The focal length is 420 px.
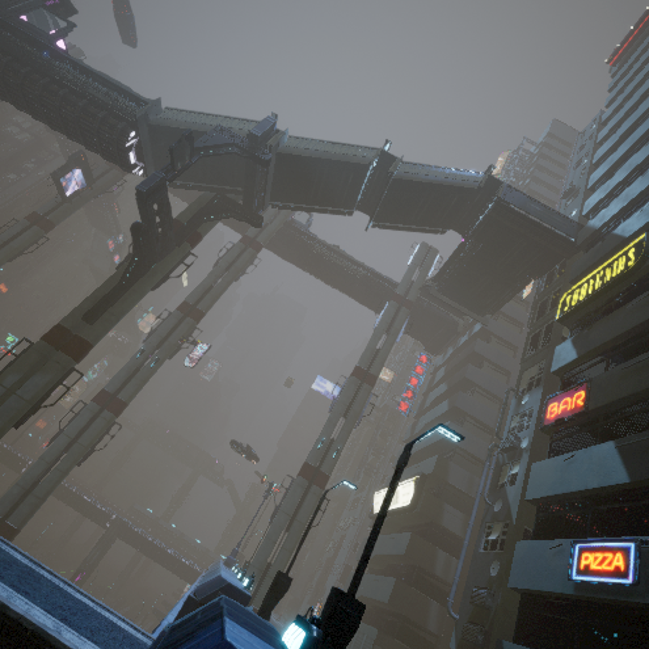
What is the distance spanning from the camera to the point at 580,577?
39.0ft

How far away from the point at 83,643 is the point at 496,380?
35.0 meters

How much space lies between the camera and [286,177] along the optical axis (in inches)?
1011

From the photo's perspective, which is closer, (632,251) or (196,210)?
(632,251)

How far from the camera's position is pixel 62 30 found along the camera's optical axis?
24175mm

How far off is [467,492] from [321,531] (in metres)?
43.9

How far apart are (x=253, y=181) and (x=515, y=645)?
2399 centimetres

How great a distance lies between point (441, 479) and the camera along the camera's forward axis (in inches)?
1308

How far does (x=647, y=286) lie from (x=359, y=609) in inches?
632

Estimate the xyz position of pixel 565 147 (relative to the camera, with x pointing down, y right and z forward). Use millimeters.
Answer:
(-26072, 35389, 57954)

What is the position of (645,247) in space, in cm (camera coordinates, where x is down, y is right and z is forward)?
(-318, 1304, 1624)

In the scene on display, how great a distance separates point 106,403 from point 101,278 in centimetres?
4897

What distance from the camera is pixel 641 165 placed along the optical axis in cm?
2118

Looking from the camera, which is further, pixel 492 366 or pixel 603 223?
pixel 492 366

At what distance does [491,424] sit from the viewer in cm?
3580

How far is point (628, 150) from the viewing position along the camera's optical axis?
23452 mm

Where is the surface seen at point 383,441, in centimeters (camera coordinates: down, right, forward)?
(1852, 970, 6946)

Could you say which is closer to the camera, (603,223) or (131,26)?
(603,223)

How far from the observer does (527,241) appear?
27061mm

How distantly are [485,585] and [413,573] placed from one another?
13358 millimetres

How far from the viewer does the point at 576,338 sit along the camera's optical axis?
18.4 metres

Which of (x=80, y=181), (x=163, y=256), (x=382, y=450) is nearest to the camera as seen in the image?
(x=163, y=256)

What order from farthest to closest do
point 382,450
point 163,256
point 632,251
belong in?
1. point 382,450
2. point 163,256
3. point 632,251
